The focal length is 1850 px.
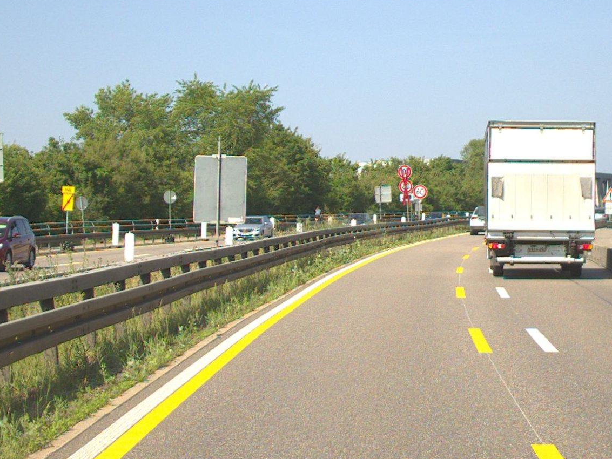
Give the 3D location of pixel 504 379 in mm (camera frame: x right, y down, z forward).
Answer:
(1756, 1326, 16335)

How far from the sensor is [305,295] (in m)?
30.8

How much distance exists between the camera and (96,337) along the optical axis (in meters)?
17.8

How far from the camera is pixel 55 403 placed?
44.2 feet

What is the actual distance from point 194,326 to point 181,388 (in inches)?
269

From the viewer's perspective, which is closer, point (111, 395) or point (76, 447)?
point (76, 447)

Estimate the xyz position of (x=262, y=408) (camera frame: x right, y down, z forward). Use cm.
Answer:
(-33, 134, 1401)

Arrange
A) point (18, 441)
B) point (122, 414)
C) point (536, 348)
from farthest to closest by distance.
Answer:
point (536, 348) → point (122, 414) → point (18, 441)

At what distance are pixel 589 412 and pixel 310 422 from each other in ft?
7.21

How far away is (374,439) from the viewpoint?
40.1 ft

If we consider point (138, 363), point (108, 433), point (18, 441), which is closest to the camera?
point (18, 441)

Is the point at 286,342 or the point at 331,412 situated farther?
the point at 286,342

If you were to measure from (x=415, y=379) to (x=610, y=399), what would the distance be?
7.13 ft

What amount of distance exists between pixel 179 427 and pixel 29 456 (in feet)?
6.27

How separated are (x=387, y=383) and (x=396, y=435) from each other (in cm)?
373

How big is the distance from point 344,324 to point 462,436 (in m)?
11.3

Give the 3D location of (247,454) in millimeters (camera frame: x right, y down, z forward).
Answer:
(-359, 1384, 11434)

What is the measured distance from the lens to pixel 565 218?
126ft

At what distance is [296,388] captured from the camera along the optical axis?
15593mm

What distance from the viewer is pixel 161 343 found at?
61.3 ft

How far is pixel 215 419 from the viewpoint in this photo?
1325cm

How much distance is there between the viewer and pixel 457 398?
14686mm
